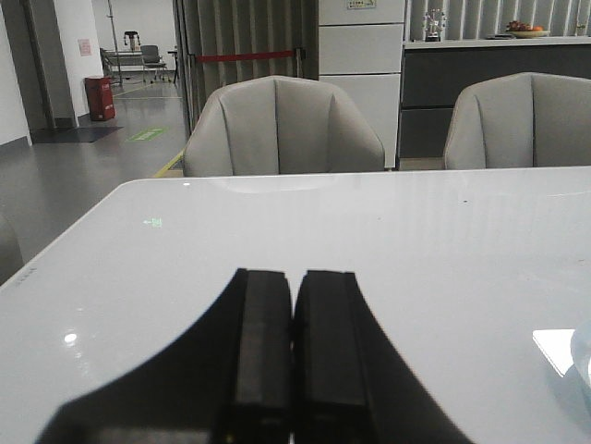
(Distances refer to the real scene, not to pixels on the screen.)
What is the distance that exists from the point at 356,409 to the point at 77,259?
59.6 centimetres

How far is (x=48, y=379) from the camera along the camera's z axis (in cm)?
37.7

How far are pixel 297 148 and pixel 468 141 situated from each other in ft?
1.35

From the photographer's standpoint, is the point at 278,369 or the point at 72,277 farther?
the point at 72,277

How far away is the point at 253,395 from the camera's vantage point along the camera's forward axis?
0.238ft

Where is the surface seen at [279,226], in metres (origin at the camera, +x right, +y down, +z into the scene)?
(-0.025, 0.036, 0.668)

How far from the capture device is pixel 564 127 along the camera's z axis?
1.06 meters

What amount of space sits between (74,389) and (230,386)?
0.36 meters

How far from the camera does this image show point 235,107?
1.13m

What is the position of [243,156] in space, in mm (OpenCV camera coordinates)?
(-134, -113, 1145)

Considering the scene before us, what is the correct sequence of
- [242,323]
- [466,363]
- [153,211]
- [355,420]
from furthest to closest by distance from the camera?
1. [153,211]
2. [466,363]
3. [242,323]
4. [355,420]

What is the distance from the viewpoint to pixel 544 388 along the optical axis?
1.152 ft

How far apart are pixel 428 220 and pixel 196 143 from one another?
0.60 m

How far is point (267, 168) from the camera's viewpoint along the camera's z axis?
117.6cm

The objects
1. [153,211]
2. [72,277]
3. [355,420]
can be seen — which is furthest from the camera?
[153,211]

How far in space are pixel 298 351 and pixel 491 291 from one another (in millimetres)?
452

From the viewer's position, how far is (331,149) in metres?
1.14

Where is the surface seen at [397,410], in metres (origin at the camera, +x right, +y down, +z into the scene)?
(0.015, 0.032, 0.069)

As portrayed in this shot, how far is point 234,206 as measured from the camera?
0.75m

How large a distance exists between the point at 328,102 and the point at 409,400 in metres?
1.12

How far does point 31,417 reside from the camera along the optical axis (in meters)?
0.34

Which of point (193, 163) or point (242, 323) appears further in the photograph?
point (193, 163)

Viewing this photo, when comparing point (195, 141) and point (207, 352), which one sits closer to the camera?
point (207, 352)
